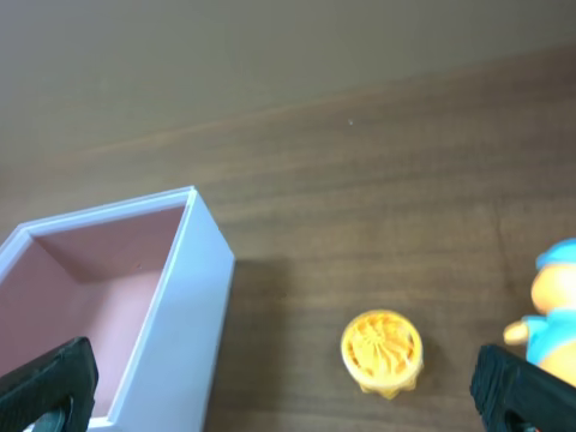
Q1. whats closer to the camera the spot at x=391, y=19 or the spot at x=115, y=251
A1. spot at x=115, y=251

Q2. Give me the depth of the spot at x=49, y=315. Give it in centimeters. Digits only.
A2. 38.1

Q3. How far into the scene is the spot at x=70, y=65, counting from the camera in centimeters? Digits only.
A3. 61.5

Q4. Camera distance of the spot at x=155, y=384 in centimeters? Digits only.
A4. 23.1

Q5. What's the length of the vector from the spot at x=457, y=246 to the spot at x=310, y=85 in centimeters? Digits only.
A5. 36.4

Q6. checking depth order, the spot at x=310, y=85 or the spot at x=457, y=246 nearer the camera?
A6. spot at x=457, y=246

